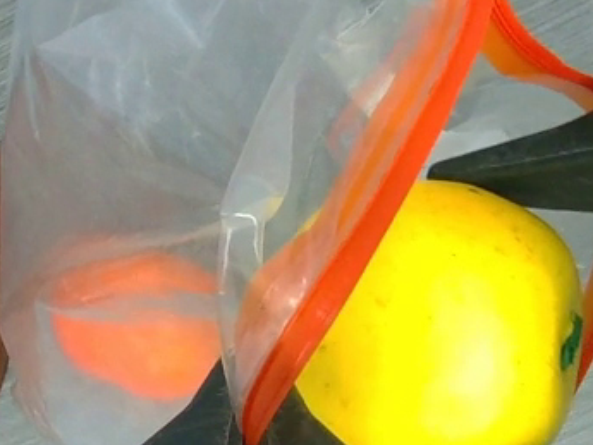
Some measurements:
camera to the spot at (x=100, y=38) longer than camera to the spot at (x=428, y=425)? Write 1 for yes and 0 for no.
1

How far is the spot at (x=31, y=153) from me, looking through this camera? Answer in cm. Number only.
33.5

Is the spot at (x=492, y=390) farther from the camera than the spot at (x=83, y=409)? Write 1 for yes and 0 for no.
0

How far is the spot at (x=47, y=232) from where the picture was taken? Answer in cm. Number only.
33.8

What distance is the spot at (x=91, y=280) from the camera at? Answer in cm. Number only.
33.0

